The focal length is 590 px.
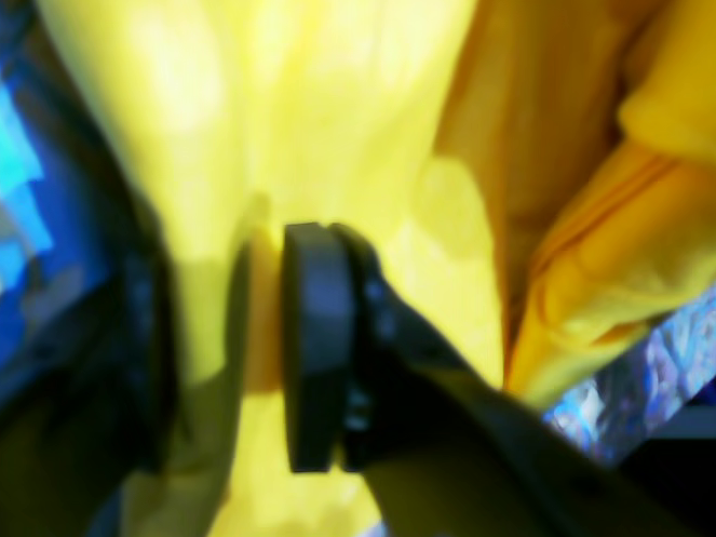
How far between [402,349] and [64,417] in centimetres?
4.9

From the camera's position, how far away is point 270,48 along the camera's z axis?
0.12 meters

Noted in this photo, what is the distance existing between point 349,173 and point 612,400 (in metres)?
0.26

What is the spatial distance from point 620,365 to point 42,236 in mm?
317

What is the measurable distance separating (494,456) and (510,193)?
13.8 cm

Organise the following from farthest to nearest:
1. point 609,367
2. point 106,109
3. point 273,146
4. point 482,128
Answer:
point 609,367 → point 482,128 → point 273,146 → point 106,109

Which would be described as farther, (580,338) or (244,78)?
(580,338)

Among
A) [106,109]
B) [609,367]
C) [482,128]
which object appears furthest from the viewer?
[609,367]

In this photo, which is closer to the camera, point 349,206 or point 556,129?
point 349,206

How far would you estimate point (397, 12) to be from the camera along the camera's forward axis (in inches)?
5.41

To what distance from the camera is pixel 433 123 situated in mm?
159

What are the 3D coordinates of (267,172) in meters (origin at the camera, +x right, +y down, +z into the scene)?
(-0.019, -0.020, 0.122)

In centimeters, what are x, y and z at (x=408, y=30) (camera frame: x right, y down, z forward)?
(1.1, -5.4, 14.0)

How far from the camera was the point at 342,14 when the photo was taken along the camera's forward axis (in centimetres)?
12.6

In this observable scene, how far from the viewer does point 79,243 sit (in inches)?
4.33

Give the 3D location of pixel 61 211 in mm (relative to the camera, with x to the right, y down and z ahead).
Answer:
(-58, -11, 107)

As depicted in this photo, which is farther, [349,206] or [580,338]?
[580,338]

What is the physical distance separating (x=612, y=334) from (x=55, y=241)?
0.17 m

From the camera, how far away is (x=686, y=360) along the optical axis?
0.44m

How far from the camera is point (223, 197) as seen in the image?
0.347 feet

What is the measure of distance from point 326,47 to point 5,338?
8.7 centimetres

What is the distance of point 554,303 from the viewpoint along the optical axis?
19.4 centimetres

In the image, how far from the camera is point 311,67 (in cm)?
12.5
